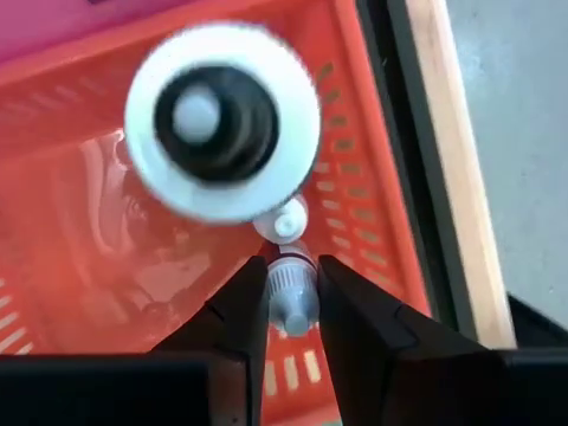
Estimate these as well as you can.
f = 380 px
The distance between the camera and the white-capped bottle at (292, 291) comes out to 3.8 inches.
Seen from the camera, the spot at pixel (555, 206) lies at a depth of 40.0 inches.
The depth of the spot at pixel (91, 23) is 5.3 inches.
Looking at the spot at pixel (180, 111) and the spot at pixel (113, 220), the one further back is the spot at pixel (113, 220).
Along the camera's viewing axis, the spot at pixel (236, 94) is 1.9 inches out.
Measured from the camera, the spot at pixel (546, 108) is 38.4 inches away.
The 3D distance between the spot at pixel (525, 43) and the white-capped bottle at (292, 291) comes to 43.7 inches.
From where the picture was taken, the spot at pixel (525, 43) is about 37.2 inches away.
